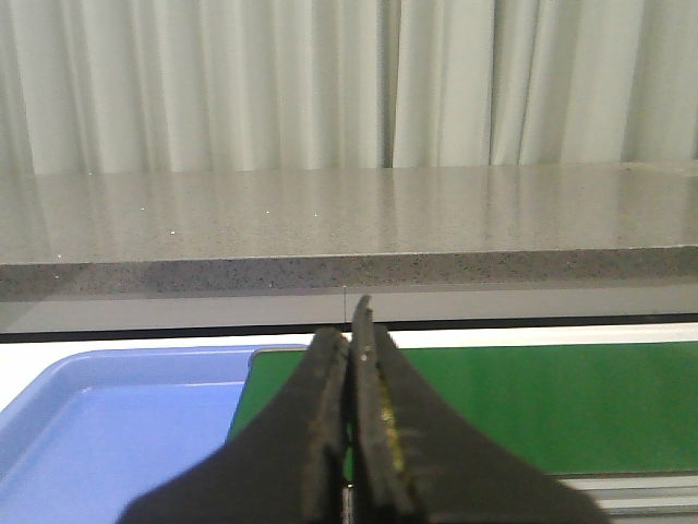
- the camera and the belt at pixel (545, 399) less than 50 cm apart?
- yes
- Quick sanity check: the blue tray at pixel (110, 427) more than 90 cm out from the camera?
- no
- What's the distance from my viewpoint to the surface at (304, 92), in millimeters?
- 1146 mm
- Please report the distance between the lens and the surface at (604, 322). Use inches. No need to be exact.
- 25 in
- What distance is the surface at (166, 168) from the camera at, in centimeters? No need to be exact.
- 118 cm
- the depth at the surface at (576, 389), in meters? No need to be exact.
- 0.38 m
